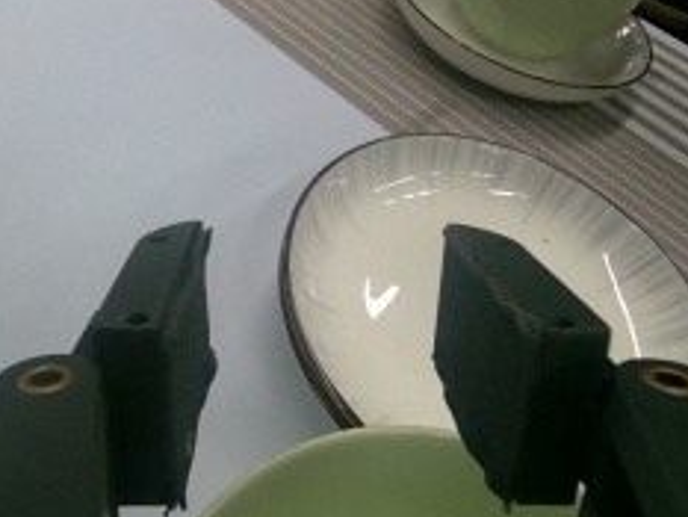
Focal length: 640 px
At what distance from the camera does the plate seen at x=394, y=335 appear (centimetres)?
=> Approx. 25.9cm
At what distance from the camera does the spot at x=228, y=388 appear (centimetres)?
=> Approx. 23.5cm
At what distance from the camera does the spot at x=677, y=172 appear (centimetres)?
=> Approx. 41.5cm
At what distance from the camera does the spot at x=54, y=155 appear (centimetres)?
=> Approx. 27.9cm
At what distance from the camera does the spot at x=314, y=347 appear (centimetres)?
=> Approx. 23.1cm
